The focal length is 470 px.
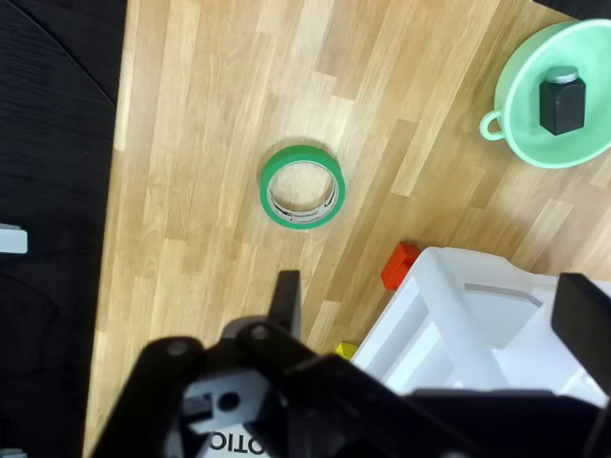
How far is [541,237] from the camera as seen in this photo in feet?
2.102

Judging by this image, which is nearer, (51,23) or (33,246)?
(51,23)

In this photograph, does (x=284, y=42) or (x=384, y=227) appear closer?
(x=284, y=42)

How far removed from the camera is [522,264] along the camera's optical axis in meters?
0.666

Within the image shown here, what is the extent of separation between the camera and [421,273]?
557 mm

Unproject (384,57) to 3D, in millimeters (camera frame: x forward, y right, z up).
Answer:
(494, 85, 183)

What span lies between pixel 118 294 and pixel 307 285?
25.3 centimetres

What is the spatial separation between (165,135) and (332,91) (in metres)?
0.190

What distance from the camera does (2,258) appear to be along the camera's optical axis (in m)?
1.505

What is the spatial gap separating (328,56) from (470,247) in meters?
0.330

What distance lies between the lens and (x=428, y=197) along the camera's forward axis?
0.592 meters

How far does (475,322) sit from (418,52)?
11.38 inches

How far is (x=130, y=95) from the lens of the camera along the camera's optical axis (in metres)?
0.502

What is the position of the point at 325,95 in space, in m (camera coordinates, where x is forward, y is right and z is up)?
(0.513, 0.023, 0.147)

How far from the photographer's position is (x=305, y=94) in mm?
511

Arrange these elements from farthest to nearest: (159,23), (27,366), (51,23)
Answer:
(27,366)
(51,23)
(159,23)

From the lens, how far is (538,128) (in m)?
0.544

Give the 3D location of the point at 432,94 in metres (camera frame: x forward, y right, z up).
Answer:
(0.518, 0.144, 0.152)

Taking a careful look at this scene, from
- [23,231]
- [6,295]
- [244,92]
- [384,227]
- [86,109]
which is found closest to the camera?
[244,92]

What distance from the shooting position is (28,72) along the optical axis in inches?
47.74

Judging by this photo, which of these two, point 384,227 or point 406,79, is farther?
point 384,227

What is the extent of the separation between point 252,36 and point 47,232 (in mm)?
1241

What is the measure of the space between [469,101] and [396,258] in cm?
22.2
